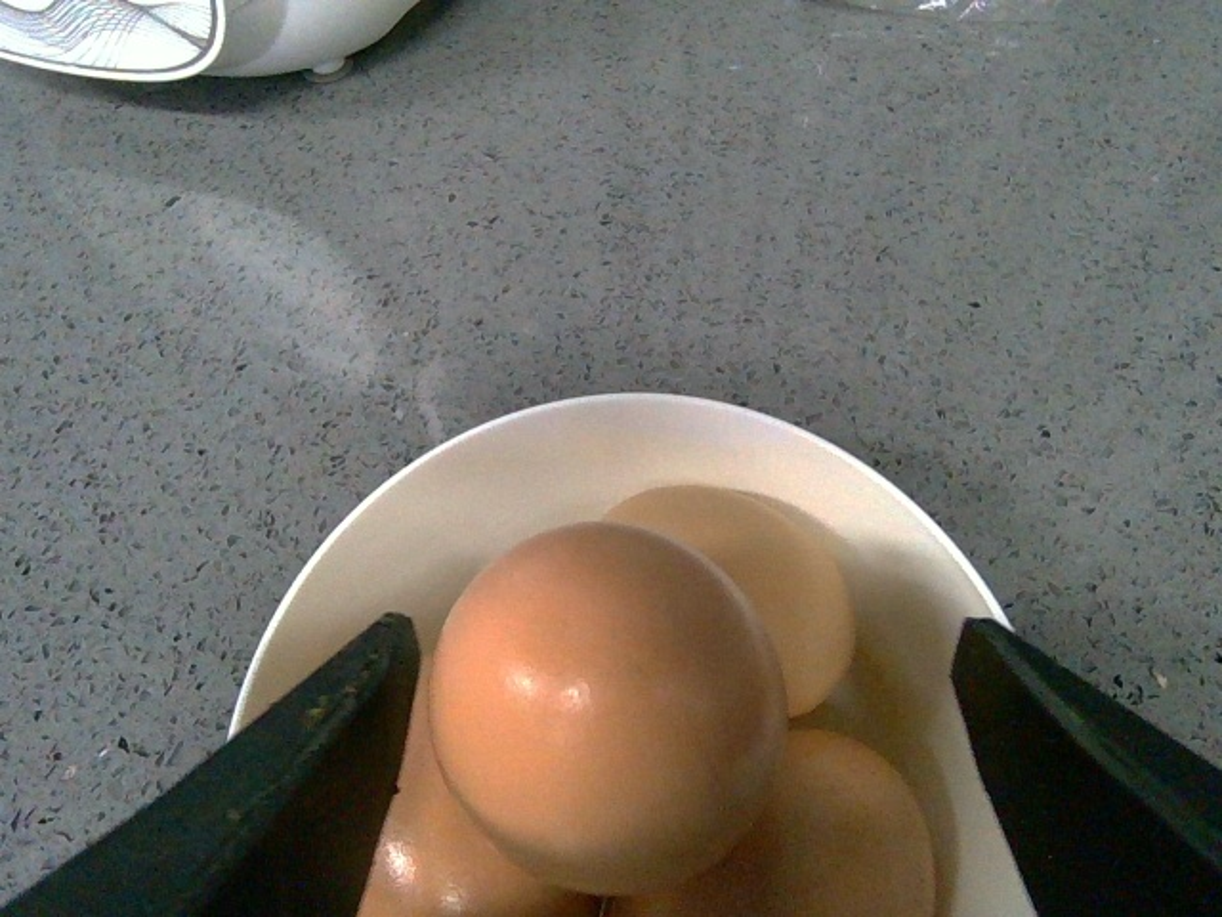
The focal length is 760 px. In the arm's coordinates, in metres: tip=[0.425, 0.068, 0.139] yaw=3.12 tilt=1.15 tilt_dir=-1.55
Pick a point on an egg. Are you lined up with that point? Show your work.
Egg: pixel (608, 688)
Spot straight below the gripper: (672, 638)
Error right in the image ~ -0.007 m
Error up in the image ~ -0.014 m
Image right, in the arm's axes = (cos(yaw), sin(yaw)) = (cos(3.12), sin(3.12)) = (-1.000, 0.022)
Image up, in the arm's axes = (-sin(yaw), cos(yaw)) = (-0.022, -1.000)
Move = error right * image right + error up * image up = -0.007 * (-1.000, 0.022) + (-0.014) * (-0.022, -1.000) = (0.007, 0.014) m
New position = tip + move = (0.425, 0.068) + (0.007, 0.014) = (0.432, 0.082) m
Distance to move = sqrt(0.007**2 + 0.014**2) = 0.016 m
Lined up (within 0.02 m)? 0.016 < 0.02, so yes
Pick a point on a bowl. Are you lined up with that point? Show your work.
Bowl: pixel (548, 467)
Spot straight below the gripper: (672, 638)
Error right in the image ~ -0.022 m
Error up in the image ~ 0.041 m
Image right, in the arm's axes = (cos(yaw), sin(yaw)) = (cos(3.12), sin(3.12)) = (-1.000, 0.022)
Image up, in the arm's axes = (-sin(yaw), cos(yaw)) = (-0.022, -1.000)
Move = error right * image right + error up * image up = -0.022 * (-1.000, 0.022) + 0.041 * (-0.022, -1.000) = (0.021, -0.041) m
New position = tip + move = (0.425, 0.068) + (0.021, -0.041) = (0.446, 0.027) m
Distance to move = sqrt(0.021**2 + (-0.041)**2) = 0.046 m
Lined up (within 0.02 m)? 0.046 >= 0.02, so no
